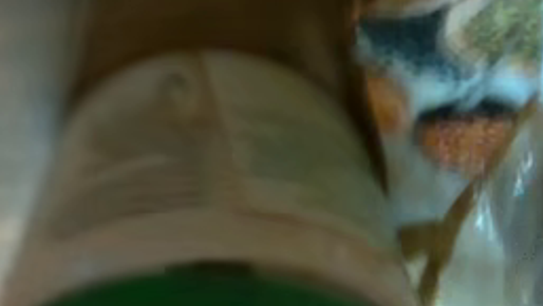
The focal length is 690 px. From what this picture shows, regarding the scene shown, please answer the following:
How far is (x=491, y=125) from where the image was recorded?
10.5 cm

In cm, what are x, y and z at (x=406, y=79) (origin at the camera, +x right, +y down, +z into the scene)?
(2.0, -1.1, 10.2)

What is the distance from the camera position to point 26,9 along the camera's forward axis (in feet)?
0.411

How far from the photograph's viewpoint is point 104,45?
13.0 cm

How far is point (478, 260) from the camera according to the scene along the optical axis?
119 mm

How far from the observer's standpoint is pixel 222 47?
0.433 ft

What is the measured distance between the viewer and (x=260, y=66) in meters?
0.133

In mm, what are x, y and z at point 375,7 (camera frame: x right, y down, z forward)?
(14, -21, 99)

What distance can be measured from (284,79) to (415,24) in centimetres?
3.8

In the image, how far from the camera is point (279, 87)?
0.127 metres

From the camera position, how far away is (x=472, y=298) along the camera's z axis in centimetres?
12.3

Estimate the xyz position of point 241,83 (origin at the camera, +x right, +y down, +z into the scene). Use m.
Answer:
(-0.005, -0.012, 0.123)

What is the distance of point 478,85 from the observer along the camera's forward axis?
102mm
